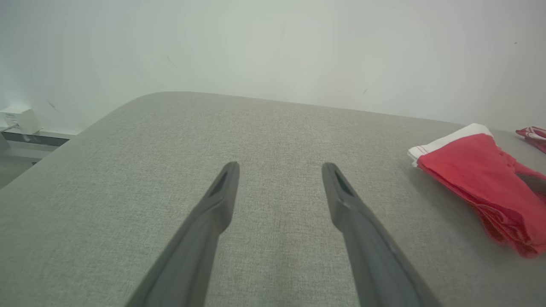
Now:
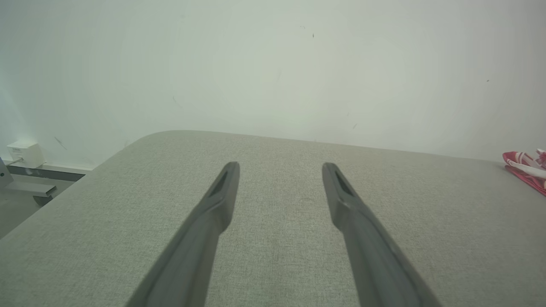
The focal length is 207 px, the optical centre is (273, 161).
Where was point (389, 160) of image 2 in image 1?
[403, 126]
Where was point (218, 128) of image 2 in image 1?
[217, 90]
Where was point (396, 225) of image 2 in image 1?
[411, 194]
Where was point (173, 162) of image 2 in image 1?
[166, 122]
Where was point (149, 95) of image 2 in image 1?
[142, 53]
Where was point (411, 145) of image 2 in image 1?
[425, 114]
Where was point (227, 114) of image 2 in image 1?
[227, 75]
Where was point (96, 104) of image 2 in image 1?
[86, 64]
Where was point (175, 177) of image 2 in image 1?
[168, 138]
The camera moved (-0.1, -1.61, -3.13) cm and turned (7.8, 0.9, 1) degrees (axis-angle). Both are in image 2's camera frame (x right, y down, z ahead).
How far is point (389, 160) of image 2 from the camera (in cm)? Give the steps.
Match in image 1: (403, 126)
Lens distortion: small
With the camera's turn undone = (403, 126) rotated by (-7.8, -0.9, -1) degrees = (396, 153)
Disparity in x = 396 - 389 = 7 px, too small to triangulate
Depth ≈ 44.4 cm
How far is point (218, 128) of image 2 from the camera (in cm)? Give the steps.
Match in image 1: (217, 90)
Lens distortion: small
With the camera's turn undone = (217, 90) rotated by (-7.8, -0.9, -1) degrees = (215, 121)
Disparity in y = 121 - 128 = -7 px, too small to triangulate
Depth ≈ 69.1 cm
